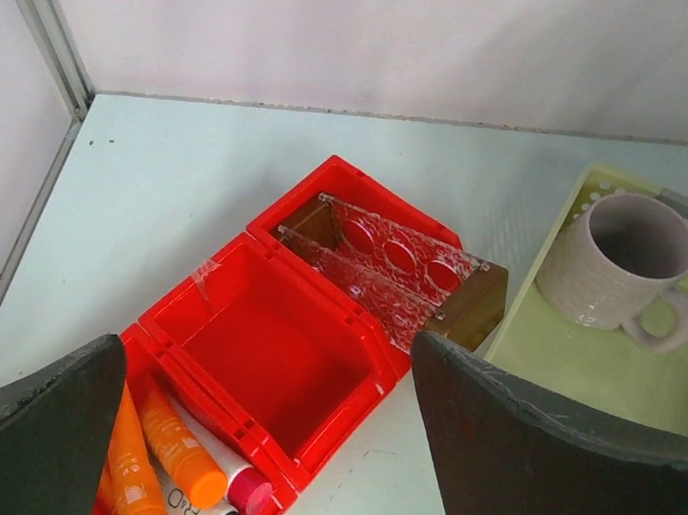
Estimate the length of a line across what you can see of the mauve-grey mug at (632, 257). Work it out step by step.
Physical size ~ 12.0 cm
Opposite edges: (607, 329), (654, 198)
Apparent size = sqrt((654 - 607)**2 + (329 - 198)**2) = 139 px
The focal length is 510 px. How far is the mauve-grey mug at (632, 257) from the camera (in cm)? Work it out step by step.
Distance = focal length * physical size / apparent size = 510 * 12.0 / 139 = 44.0 cm
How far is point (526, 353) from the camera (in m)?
0.463
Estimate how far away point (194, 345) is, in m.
0.469
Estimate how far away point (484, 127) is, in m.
0.610
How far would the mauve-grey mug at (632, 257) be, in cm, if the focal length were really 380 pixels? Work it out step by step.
Distance = focal length * physical size / apparent size = 380 * 12.0 / 139 = 32.8 cm
